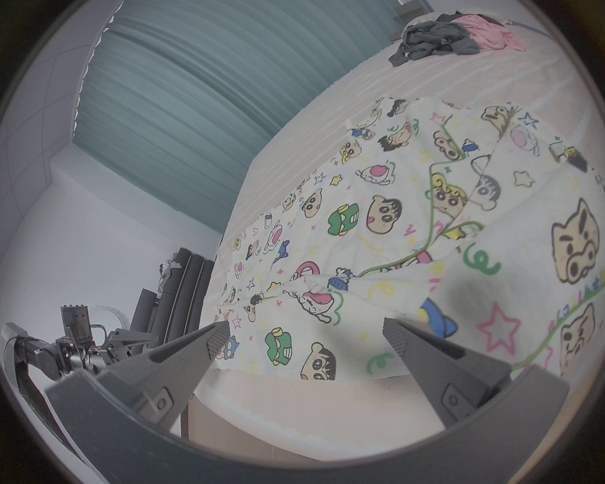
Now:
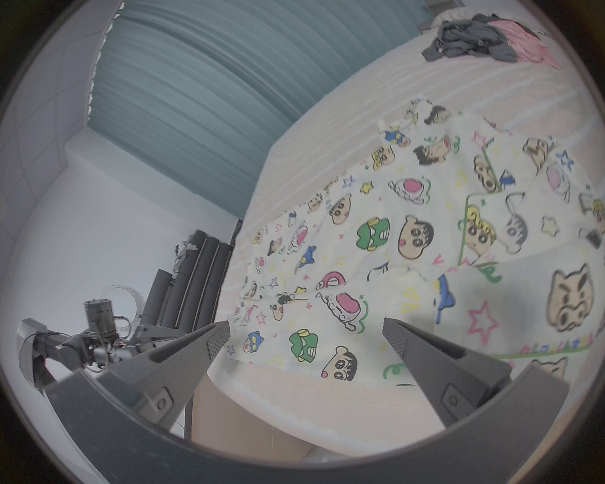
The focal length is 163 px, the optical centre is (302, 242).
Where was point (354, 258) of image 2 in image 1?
[327, 245]
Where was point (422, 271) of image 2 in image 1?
[395, 244]
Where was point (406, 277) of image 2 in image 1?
[379, 253]
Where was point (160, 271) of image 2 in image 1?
[144, 291]
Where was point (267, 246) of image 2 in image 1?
[246, 251]
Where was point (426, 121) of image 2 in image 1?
[389, 114]
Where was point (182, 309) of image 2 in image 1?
[169, 329]
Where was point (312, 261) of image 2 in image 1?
[286, 255]
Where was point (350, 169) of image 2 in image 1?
[320, 167]
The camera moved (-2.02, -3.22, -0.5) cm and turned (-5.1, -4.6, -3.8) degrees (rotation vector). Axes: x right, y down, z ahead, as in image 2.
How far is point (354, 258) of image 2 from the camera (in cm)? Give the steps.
Same point in image 1: (327, 245)
Lens distortion: small
With the camera's turn undone = (327, 245) rotated by (5.1, 4.6, 3.8) degrees = (341, 233)
Disparity in y = 233 - 258 = -25 px
Pixels from centre = 233 - 242 = -9 px
Depth = (focal length * move down - pixels from centre * move ahead) / disparity = (163 * (-3.22) - (-9) * (-0.5)) / (-25) = (-524.86 - 4.5) / (-25) = -529.36 / (-25) = 21.2 cm
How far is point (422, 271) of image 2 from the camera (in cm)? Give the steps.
Same point in image 1: (395, 244)
Lens distortion: too large to triangulate
Depth ≈ 13.3 cm
